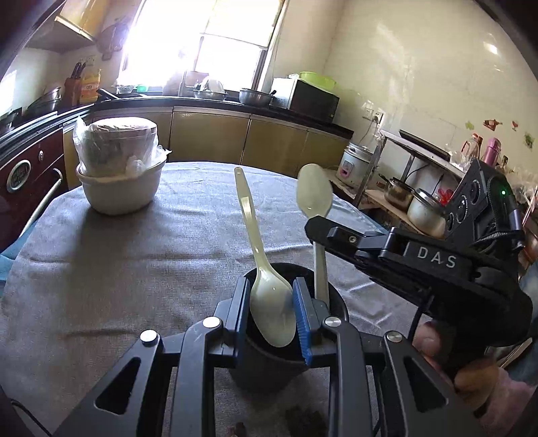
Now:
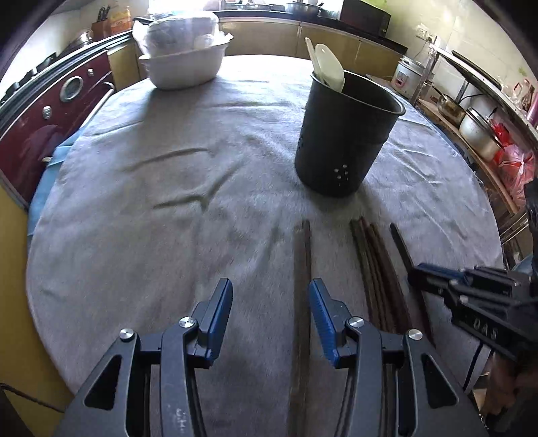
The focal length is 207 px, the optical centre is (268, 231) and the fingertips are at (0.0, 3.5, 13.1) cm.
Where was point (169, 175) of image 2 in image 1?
[101, 359]
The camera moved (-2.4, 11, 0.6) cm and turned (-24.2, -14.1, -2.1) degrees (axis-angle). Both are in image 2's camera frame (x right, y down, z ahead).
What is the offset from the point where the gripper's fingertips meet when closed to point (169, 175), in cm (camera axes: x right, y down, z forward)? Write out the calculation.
Same point in image 1: (101, 359)
Lens distortion: too large to triangulate
Estimated depth: about 18.8 cm
Right of the camera: about -10.0 cm
Down from the camera: about -5.6 cm
Offset = (right, down, depth) - fingertips = (-10.0, -5.6, 18.8) - (0.0, 3.5, 13.1) = (-10.0, -9.1, 5.7) cm
Would the fingertips close on that exact spot? no
